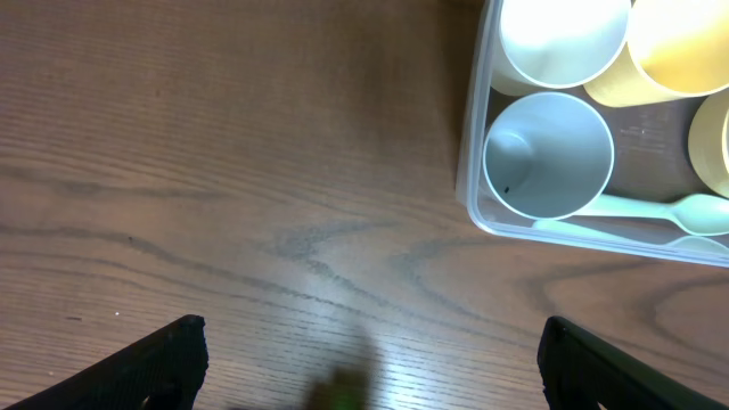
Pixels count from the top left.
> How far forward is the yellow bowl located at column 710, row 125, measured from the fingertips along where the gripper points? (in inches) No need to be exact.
Approx. 8 in.
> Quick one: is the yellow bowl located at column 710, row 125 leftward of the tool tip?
No.
